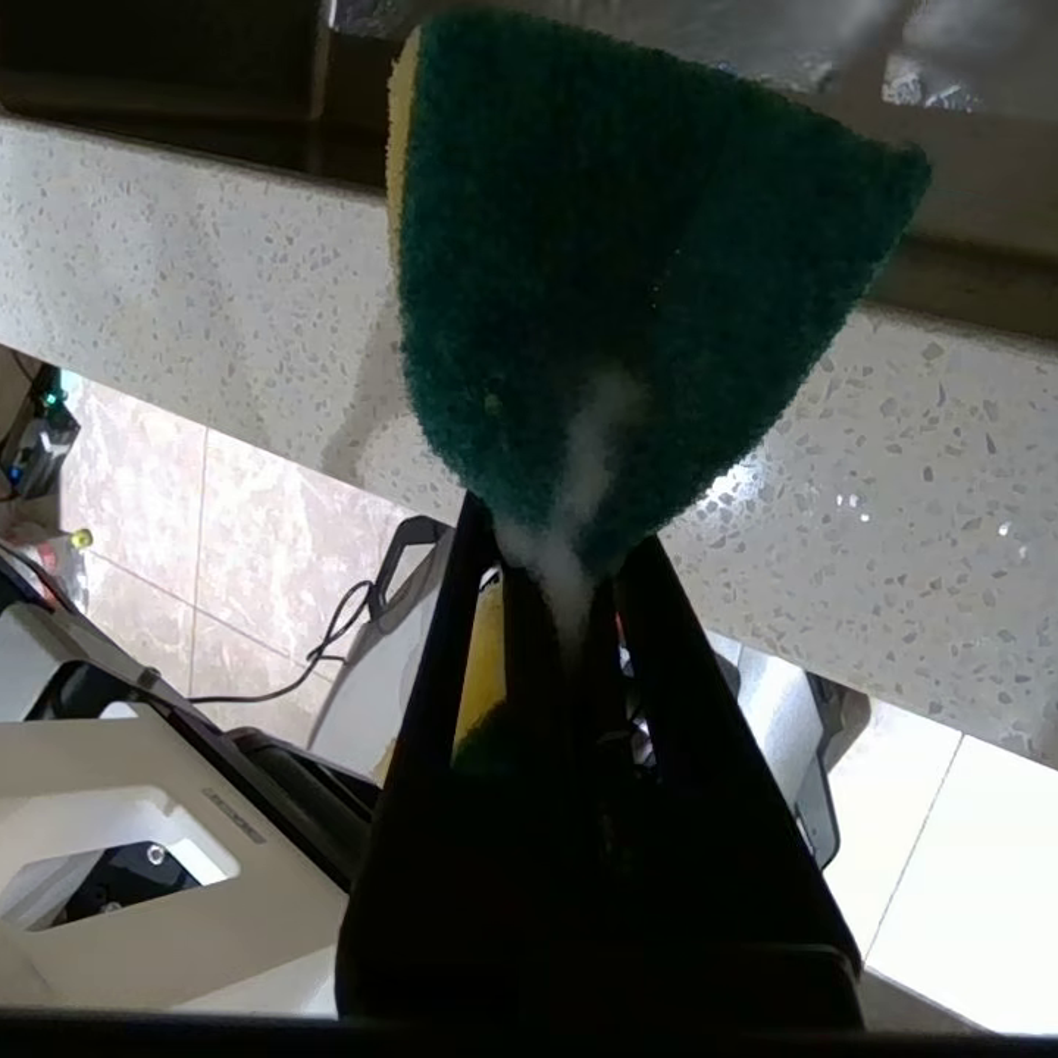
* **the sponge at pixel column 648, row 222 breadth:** 0.043m
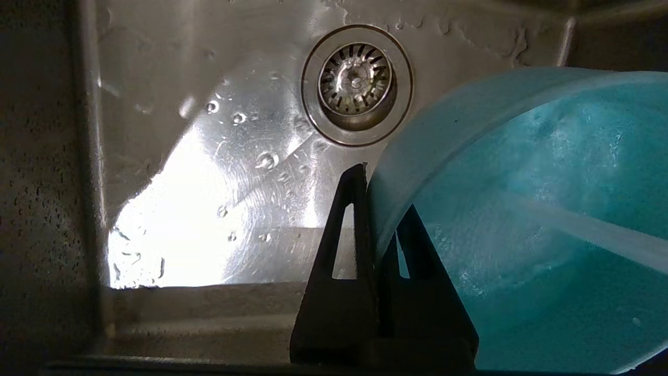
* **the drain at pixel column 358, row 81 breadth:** 0.111m
